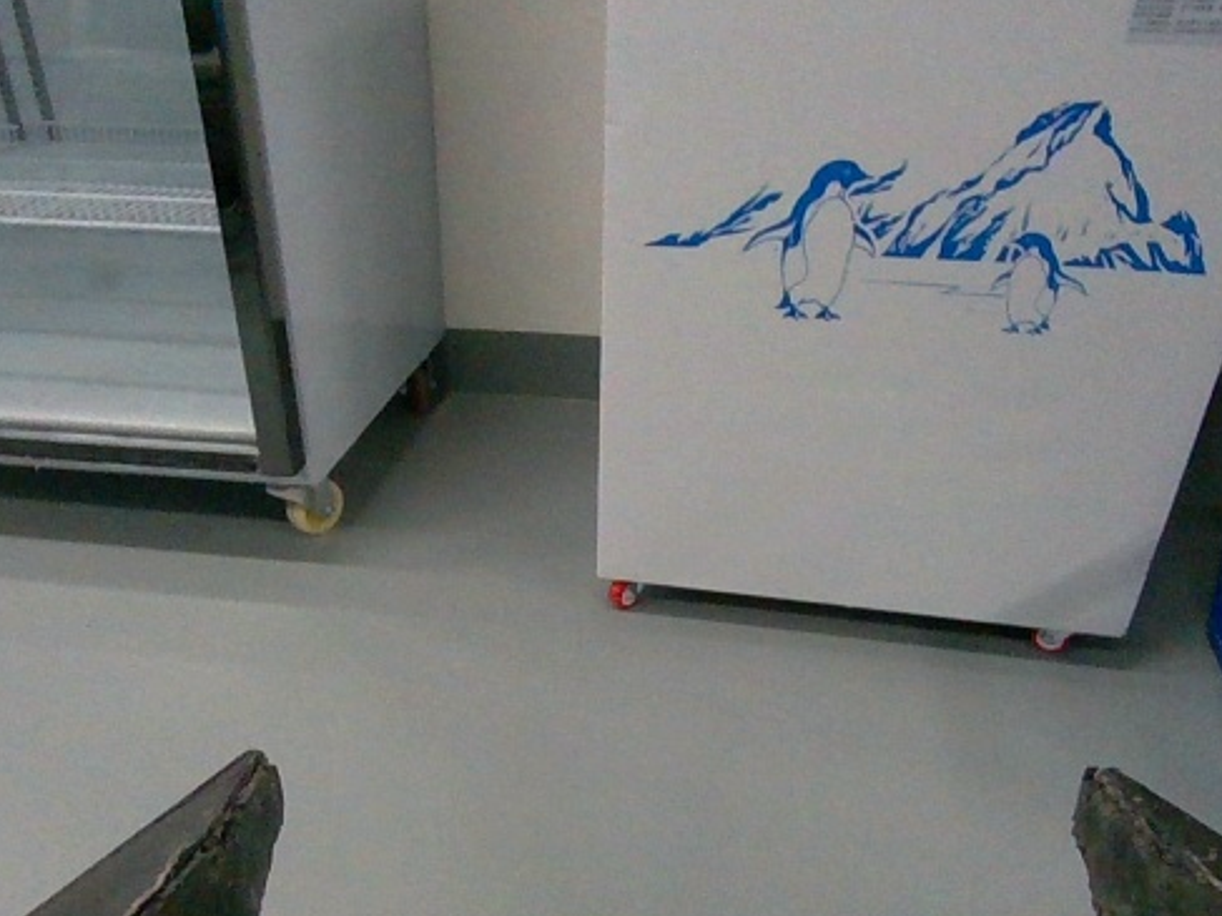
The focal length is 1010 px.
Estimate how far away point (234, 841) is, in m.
0.088
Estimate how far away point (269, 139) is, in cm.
81.8
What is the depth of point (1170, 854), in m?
0.085
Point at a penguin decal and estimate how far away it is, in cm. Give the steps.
Pixel: (824, 227)
Opposite edges: (777, 303), (860, 168)
Size in pixels = sqrt((860 - 777)^2 + (303 - 168)^2) = 158 px
True size: about 11.5 cm
Depth = focal length * true size / size in pixels = 1010 * 11.5 / 158 = 73.5 cm
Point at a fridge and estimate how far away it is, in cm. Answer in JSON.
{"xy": [934, 222], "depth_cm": 75.0}
